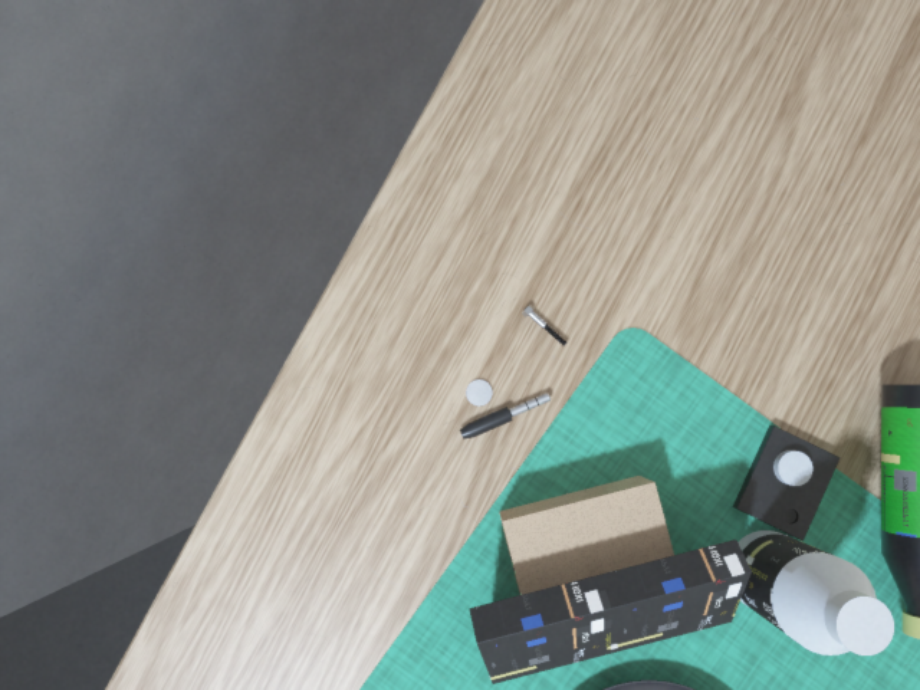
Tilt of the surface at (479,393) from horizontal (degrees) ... 0 degrees
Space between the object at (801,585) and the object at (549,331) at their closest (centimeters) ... 18 cm
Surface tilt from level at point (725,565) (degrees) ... 36 degrees
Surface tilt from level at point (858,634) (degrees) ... 0 degrees
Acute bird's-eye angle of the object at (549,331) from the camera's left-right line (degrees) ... 42 degrees
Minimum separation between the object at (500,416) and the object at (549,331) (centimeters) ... 3 cm
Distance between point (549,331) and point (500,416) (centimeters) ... 7 cm
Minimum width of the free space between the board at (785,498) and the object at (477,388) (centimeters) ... 18 cm
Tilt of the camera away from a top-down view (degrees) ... 4 degrees
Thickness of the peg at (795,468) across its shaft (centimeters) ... 2 cm
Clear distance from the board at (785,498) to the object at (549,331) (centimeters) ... 15 cm
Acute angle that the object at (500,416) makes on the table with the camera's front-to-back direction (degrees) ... 66 degrees
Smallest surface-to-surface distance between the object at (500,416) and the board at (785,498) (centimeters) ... 14 cm
